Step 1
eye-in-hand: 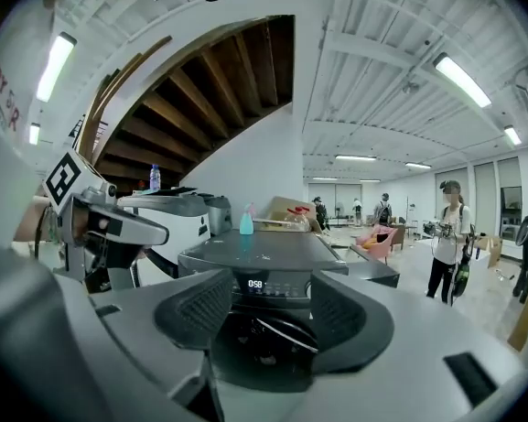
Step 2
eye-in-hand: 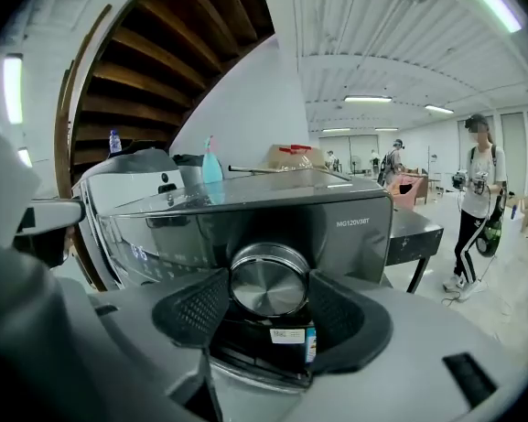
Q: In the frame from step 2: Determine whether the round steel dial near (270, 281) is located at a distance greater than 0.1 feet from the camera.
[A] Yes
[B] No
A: [A] Yes
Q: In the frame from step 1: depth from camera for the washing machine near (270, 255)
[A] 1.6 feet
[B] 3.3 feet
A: [A] 1.6 feet
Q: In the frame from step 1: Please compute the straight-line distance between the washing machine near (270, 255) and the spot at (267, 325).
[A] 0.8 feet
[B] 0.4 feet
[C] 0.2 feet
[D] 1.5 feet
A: [A] 0.8 feet
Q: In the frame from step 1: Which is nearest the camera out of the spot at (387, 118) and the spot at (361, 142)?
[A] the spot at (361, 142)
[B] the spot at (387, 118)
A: [B] the spot at (387, 118)
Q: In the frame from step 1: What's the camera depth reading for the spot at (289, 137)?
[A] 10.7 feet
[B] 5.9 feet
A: [B] 5.9 feet
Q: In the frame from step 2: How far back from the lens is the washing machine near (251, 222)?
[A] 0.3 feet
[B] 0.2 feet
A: [A] 0.3 feet
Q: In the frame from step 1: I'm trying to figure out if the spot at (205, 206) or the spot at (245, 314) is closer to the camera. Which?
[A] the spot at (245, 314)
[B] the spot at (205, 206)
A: [A] the spot at (245, 314)
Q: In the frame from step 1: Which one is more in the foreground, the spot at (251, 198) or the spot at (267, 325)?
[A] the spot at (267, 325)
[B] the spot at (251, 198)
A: [A] the spot at (267, 325)
